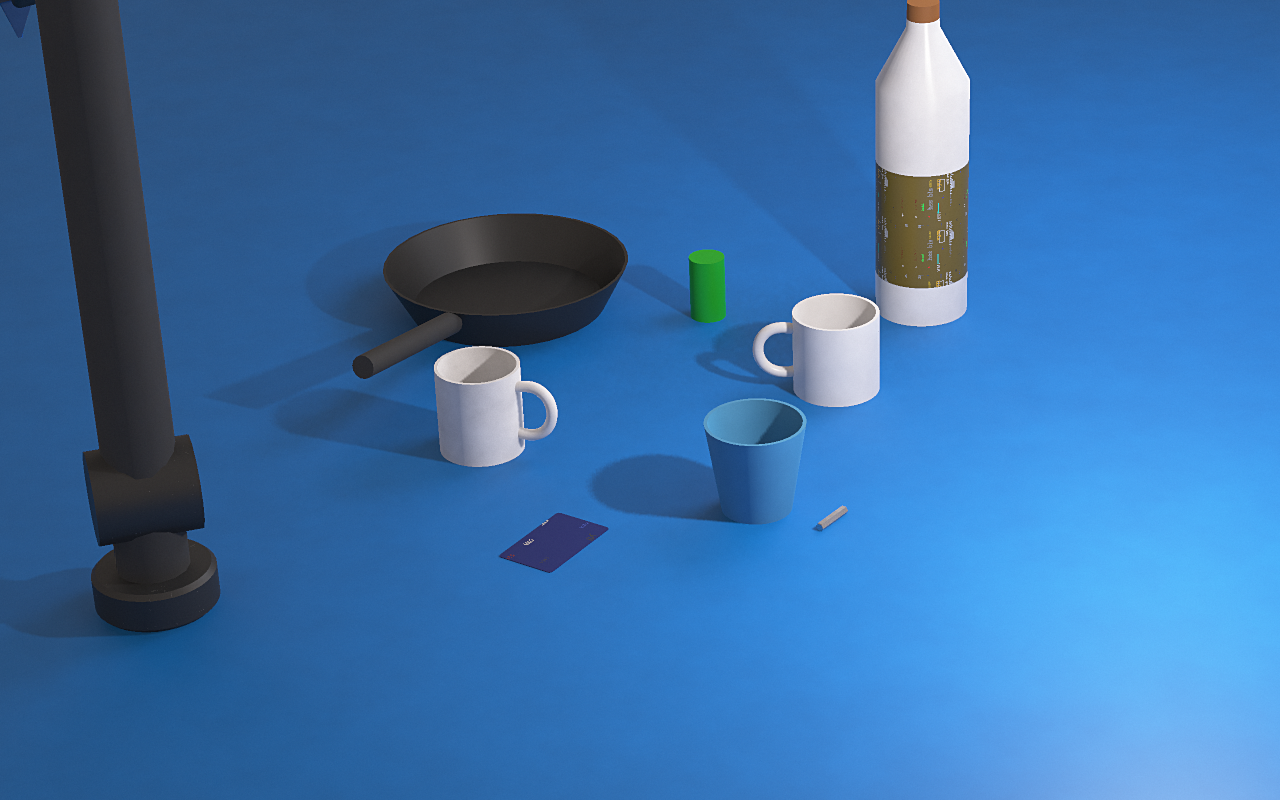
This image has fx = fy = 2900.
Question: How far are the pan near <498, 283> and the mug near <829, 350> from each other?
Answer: Approx. 0.43 m

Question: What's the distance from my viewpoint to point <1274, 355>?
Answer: Approx. 2.69 m

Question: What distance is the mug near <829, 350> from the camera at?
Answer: Approx. 2.61 m

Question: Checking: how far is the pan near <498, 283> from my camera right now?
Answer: Approx. 2.89 m

